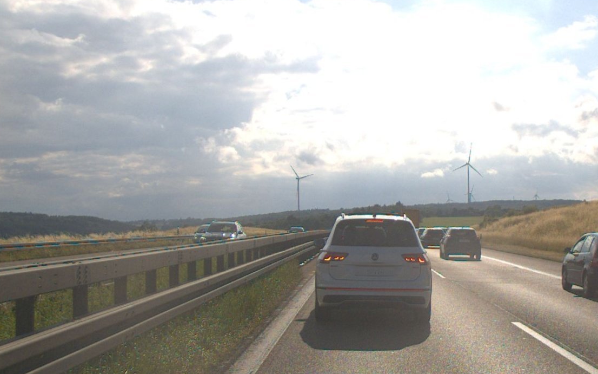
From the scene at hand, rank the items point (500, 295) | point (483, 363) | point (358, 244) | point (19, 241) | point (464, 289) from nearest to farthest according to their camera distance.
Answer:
point (483, 363) < point (358, 244) < point (500, 295) < point (464, 289) < point (19, 241)

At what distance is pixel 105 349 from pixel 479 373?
3838mm

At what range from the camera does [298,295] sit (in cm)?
1881

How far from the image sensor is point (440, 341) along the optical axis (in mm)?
11521

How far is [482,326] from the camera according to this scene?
1307 cm

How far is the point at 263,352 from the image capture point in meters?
10.4

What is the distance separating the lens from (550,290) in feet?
68.6

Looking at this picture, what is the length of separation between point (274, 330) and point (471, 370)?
417 centimetres

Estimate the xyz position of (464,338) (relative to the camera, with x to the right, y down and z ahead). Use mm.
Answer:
(2258, 1971, 11737)

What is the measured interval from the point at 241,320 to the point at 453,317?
4.05 metres

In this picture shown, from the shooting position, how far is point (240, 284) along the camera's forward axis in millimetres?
15236

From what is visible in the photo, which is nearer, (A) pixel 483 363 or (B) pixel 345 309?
(A) pixel 483 363

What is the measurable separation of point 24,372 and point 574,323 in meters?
10.1

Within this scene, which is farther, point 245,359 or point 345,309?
point 345,309

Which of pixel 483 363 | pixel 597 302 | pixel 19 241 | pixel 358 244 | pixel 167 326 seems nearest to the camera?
pixel 483 363

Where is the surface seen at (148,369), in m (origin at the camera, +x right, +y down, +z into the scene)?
(-1.28, 1.49, 7.55)

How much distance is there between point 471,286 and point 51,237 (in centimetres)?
3211

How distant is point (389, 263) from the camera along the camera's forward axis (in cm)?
1265

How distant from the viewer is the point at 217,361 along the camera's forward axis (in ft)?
31.8

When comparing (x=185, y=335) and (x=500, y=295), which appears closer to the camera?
(x=185, y=335)

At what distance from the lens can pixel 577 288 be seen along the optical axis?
21.7 metres

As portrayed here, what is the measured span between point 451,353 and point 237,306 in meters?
3.69

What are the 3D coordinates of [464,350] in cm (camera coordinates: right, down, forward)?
(203, 192, 1056)
